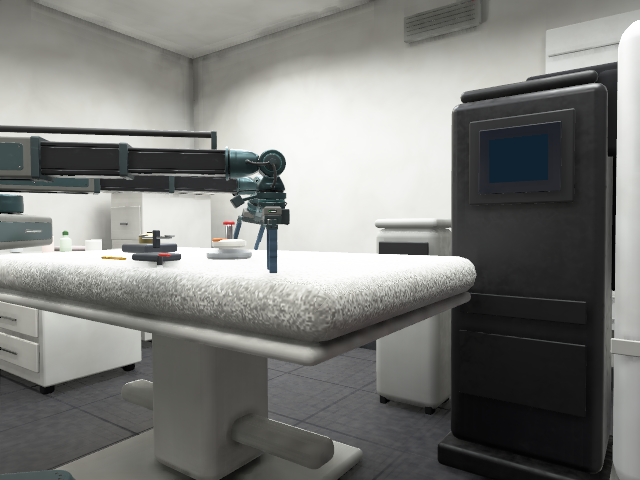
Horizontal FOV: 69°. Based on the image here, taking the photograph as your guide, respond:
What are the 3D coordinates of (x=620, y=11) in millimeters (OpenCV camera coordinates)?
(1729, -1314, 2693)

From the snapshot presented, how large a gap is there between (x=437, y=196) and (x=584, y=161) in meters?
1.76

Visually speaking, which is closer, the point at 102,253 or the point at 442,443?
the point at 442,443

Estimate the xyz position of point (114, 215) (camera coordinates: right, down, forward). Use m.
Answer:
(-1.695, -0.202, 3.862)

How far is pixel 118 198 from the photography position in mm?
3848

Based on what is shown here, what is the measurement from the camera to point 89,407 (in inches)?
98.64

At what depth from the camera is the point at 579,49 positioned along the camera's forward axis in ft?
8.99

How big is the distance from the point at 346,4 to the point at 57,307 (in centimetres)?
317.1

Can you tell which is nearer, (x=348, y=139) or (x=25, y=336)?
(x=25, y=336)

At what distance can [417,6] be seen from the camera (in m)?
3.41

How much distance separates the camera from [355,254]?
1.85 m

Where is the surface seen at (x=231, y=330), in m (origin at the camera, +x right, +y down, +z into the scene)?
(-0.207, 0.212, 1.096)

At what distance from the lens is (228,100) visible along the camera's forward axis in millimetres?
4558

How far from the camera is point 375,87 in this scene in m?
3.62

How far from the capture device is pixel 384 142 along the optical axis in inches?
141.40

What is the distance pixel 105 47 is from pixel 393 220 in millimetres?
3185

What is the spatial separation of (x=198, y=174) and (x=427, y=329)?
1.65 metres

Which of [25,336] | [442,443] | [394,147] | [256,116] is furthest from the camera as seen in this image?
[256,116]

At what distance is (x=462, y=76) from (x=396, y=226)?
1.44 m

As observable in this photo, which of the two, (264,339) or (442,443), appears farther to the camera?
(442,443)

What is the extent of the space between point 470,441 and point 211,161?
153.0 cm

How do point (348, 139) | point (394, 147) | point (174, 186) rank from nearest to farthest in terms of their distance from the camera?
point (174, 186), point (394, 147), point (348, 139)

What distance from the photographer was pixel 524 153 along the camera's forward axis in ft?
5.49
